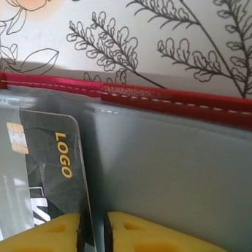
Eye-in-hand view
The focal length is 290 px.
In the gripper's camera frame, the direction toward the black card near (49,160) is up.
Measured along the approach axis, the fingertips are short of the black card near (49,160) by 10 mm.
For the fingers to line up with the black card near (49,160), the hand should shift 15 mm left.
